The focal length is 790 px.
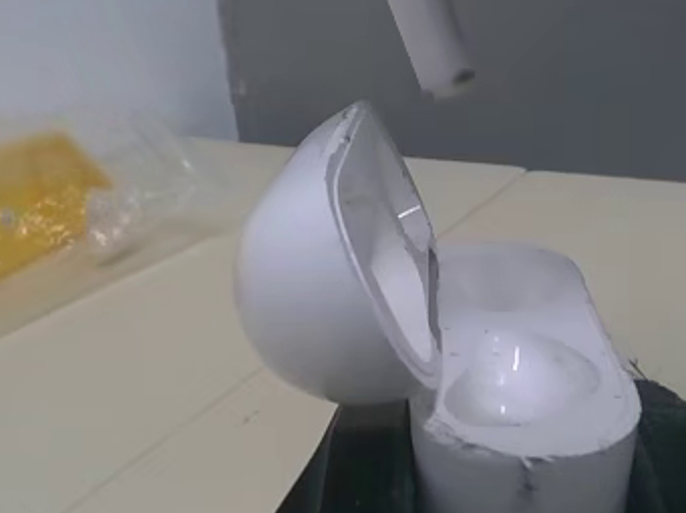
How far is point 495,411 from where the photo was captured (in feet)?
0.217

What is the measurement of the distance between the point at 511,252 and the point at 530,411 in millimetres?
35

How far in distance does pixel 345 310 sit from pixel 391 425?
0.012 meters

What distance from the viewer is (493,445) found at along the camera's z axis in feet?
0.202

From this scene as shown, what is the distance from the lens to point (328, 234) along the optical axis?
0.068 meters

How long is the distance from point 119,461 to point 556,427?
0.282 meters

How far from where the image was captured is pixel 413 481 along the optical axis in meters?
0.068

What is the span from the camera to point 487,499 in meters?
0.063

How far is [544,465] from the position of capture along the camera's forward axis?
0.060 meters

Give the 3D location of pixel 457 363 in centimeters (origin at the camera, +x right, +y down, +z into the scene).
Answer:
(1.1, 1.0, 7.1)

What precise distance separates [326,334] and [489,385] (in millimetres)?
15

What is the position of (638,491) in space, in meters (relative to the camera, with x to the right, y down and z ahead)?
(0.026, 0.020, 0.064)

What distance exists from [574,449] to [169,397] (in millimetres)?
319

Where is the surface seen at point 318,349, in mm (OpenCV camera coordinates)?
(-2, 8, 70)

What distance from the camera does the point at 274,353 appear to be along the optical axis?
0.237ft

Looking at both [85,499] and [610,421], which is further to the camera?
[85,499]

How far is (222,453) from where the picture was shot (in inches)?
12.32

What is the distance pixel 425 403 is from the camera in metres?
0.068

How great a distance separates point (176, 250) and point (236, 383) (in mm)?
189
